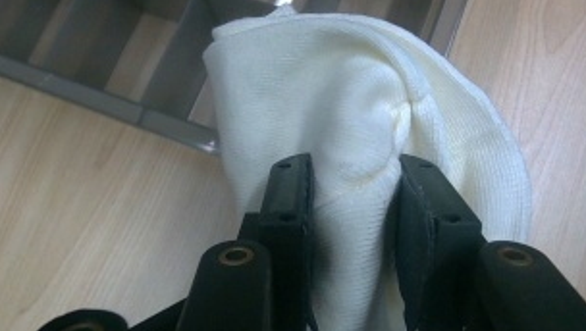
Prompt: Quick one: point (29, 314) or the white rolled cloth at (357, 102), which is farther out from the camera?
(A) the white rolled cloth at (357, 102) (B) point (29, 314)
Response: B

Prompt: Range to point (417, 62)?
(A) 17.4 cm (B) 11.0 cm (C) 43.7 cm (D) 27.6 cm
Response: B

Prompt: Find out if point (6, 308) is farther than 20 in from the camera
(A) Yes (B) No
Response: B

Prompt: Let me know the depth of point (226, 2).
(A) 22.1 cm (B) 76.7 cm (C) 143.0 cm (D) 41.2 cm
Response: A

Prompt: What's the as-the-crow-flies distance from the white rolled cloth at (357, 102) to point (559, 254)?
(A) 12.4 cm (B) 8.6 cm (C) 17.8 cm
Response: C

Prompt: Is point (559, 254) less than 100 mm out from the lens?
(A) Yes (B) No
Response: B

